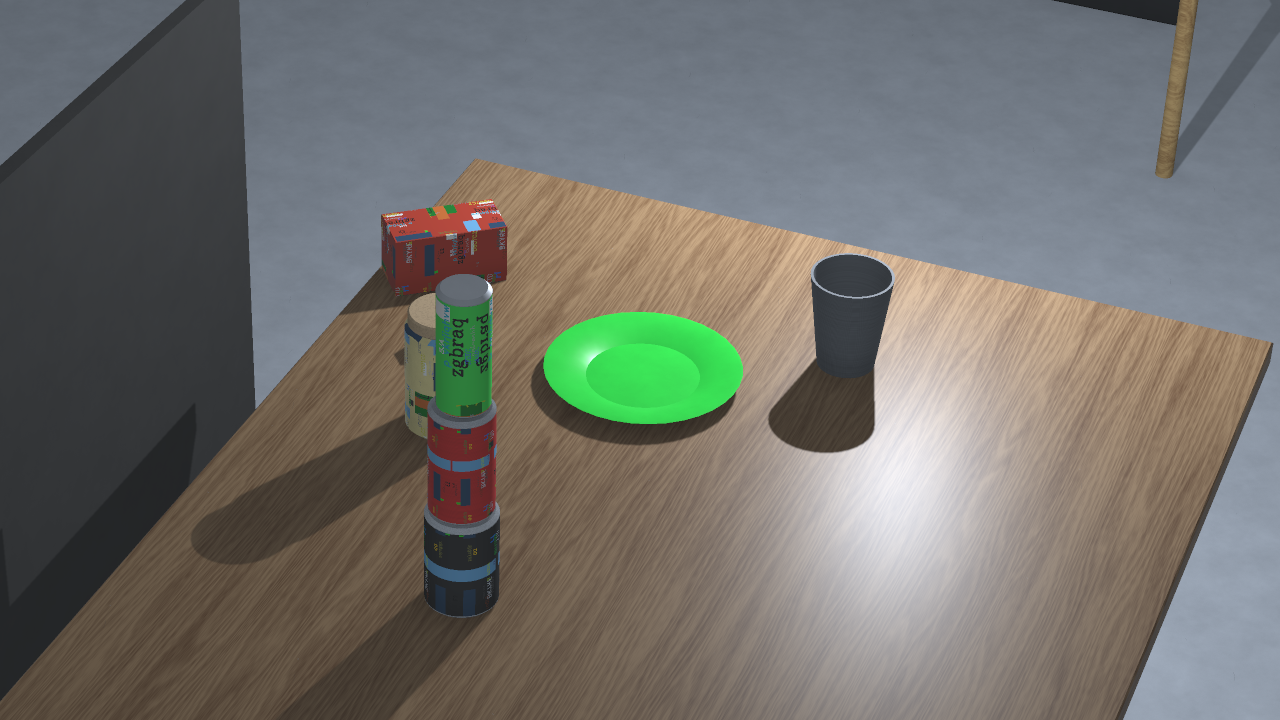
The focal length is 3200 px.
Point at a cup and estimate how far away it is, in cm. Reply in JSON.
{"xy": [849, 312], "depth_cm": 345.7}
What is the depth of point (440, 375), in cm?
300.5
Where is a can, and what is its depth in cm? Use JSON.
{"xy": [461, 466], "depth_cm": 304.5}
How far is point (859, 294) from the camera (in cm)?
353.6
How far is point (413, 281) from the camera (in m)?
3.619
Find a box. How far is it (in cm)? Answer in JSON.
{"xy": [443, 245], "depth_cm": 360.5}
